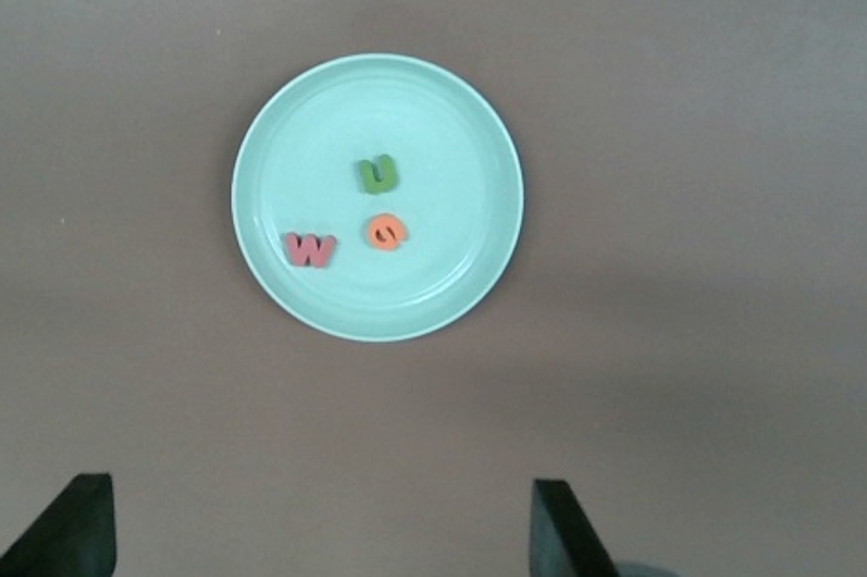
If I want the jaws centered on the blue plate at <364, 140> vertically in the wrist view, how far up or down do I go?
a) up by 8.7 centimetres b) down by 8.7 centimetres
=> a
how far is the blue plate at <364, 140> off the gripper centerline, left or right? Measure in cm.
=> right by 0.6 centimetres
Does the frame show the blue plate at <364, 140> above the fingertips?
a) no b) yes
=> b
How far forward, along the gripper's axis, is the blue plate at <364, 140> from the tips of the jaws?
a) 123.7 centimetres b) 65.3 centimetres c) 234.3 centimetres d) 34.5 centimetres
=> d
